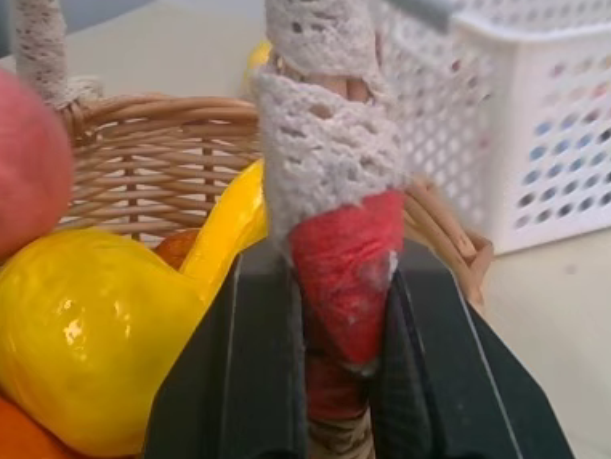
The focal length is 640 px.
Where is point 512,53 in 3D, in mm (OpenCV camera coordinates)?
(87, -75, 267)

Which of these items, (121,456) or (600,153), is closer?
(121,456)

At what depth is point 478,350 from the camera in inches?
2.65

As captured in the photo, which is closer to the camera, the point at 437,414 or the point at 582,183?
the point at 437,414

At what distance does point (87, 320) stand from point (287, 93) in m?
0.111

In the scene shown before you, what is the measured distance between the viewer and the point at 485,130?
30.3 cm

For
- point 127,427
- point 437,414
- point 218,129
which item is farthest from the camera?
point 218,129

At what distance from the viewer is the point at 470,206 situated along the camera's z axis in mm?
340

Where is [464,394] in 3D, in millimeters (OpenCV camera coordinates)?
(16, 16, 64)

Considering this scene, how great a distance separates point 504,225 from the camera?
326mm

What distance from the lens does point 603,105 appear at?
0.301 metres

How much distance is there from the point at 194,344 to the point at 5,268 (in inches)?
5.17

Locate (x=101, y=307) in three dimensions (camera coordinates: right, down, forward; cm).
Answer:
(-5.3, 2.0, 16.6)

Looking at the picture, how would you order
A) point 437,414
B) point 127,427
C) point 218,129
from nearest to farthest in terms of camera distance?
point 437,414 → point 127,427 → point 218,129

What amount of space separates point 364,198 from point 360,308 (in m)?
0.013

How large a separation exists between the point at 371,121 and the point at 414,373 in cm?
2.9

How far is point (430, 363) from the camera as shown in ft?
0.215

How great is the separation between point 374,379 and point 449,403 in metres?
0.015

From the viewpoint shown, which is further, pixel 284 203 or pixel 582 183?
pixel 582 183

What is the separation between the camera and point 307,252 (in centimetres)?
7.5

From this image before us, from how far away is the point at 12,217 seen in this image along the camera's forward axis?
17.6 centimetres

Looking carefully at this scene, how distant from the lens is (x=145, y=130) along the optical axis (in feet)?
0.838
